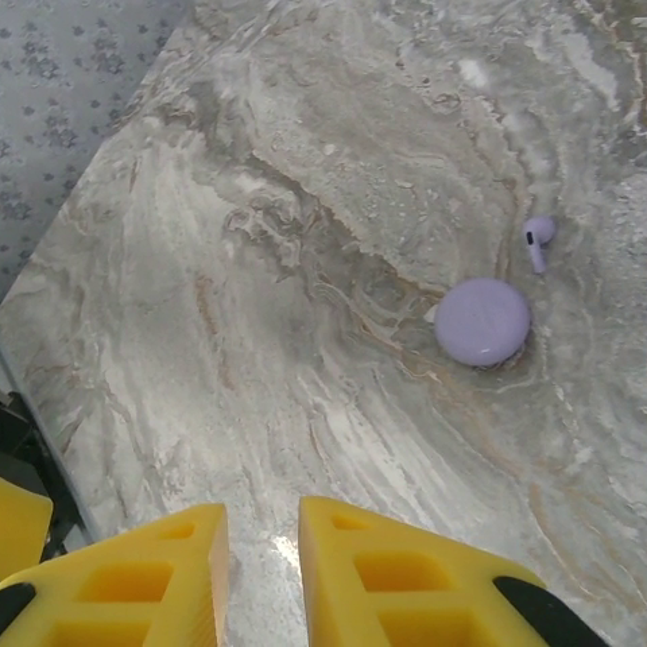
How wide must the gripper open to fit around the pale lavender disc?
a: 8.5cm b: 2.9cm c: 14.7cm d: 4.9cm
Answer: d
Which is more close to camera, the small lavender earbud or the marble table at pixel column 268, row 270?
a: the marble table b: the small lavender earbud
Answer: b
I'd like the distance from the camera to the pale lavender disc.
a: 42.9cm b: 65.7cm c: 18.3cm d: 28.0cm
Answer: d
